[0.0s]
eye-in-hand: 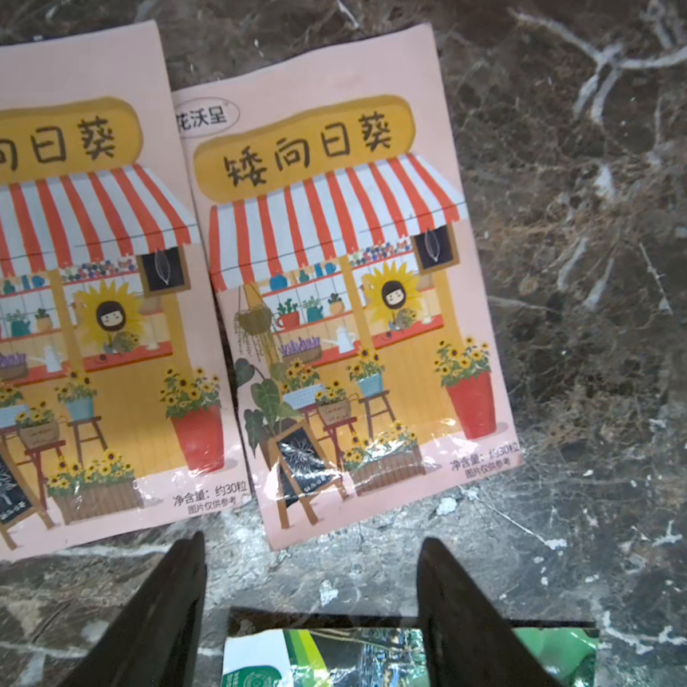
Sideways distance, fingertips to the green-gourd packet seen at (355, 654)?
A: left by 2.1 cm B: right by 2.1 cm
B: right by 2.1 cm
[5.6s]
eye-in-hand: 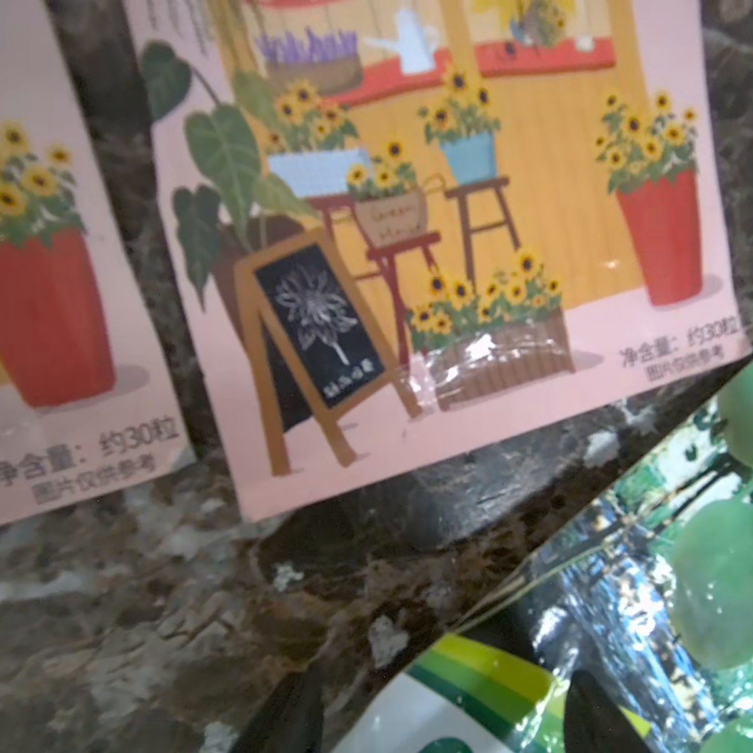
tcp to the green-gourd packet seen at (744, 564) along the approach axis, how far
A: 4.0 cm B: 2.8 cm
B: 2.8 cm
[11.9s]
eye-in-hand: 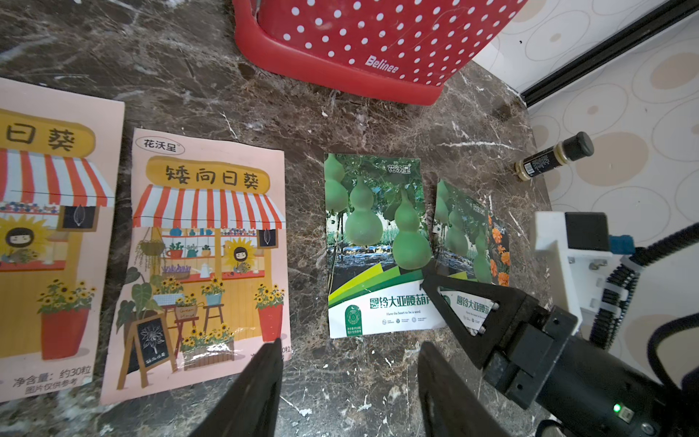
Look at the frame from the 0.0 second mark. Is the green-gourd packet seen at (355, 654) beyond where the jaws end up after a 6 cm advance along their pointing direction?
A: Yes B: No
B: No
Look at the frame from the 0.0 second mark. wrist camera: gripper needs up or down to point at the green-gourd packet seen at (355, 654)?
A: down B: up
A: down
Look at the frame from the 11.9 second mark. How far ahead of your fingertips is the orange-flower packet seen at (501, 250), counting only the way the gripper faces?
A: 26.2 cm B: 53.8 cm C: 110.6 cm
A: 26.2 cm
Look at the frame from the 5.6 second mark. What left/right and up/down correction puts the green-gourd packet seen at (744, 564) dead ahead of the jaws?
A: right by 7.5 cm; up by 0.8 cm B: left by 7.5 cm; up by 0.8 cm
A: right by 7.5 cm; up by 0.8 cm
